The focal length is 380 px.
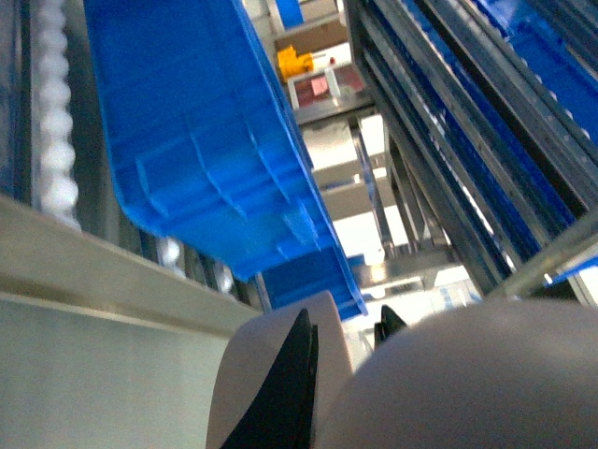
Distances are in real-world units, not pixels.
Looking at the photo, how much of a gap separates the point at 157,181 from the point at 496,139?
2.188 feet

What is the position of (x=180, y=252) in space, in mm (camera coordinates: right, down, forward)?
(-137, 20, 405)

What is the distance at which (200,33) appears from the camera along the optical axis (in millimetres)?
332

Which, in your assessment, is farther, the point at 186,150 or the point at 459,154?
the point at 459,154

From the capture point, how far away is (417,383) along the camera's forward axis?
0.196 ft

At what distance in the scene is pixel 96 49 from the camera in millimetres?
344

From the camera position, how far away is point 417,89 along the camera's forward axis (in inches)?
37.64

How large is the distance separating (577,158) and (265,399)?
2.029ft

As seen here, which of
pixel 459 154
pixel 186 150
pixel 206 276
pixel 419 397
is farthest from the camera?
pixel 459 154

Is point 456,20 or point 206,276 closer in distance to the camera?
point 206,276

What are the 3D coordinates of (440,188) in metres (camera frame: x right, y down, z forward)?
(0.343, -0.117, 0.966)

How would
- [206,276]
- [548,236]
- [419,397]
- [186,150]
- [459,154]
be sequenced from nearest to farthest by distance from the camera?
[419,397] < [186,150] < [206,276] < [548,236] < [459,154]

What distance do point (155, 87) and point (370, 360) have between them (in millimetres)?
322

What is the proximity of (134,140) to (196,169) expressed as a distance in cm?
6.1

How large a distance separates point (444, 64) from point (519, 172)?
0.292 meters

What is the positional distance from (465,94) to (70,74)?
0.703 m

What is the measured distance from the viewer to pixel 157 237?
357 millimetres

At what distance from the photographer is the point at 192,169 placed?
294 mm

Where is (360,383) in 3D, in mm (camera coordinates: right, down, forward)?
(9, 27, 66)

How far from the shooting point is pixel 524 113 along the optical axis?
0.607 meters

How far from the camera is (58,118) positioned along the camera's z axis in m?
0.285

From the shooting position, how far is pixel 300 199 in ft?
1.195

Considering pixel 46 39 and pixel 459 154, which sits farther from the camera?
pixel 459 154
